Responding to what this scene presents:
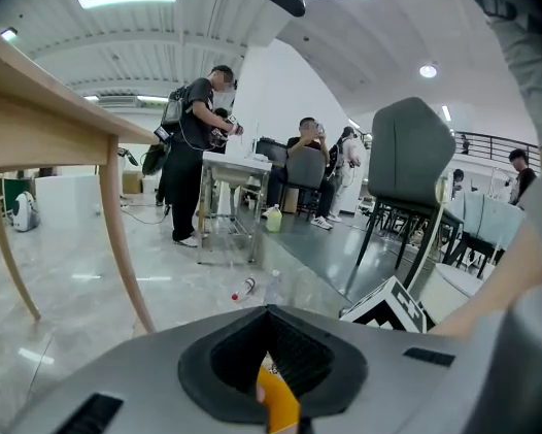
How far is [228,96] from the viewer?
3.184 meters

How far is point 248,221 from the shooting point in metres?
1.592

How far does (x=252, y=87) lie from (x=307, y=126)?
962 mm

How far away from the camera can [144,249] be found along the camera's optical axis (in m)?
1.050

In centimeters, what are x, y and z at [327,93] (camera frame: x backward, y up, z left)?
(-317.7, 301.1, -136.5)

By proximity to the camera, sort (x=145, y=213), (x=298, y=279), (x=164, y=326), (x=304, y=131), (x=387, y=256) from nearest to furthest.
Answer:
(x=164, y=326), (x=298, y=279), (x=387, y=256), (x=304, y=131), (x=145, y=213)

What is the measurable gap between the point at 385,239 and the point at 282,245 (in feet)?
5.539

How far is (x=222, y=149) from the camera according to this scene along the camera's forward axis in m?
2.110

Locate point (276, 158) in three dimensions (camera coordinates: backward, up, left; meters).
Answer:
(-2.282, 0.883, -0.088)

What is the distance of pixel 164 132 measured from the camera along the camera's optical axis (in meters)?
0.986

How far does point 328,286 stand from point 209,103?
1481 mm

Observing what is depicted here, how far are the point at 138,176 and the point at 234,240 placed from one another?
4.067 metres

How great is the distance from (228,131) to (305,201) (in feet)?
6.071

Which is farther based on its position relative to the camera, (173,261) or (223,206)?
(223,206)

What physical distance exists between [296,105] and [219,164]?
8.686ft

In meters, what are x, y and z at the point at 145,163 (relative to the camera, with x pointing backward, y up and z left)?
(-1.072, 0.475, 1.046)

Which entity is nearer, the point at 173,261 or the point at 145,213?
the point at 173,261

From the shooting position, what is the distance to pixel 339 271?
71.0 centimetres

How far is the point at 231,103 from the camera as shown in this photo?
3515mm

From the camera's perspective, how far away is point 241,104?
1.800 meters

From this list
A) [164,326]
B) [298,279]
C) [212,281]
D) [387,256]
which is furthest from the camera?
[387,256]

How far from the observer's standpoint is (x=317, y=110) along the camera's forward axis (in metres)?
3.069

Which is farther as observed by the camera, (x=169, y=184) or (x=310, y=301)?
(x=169, y=184)
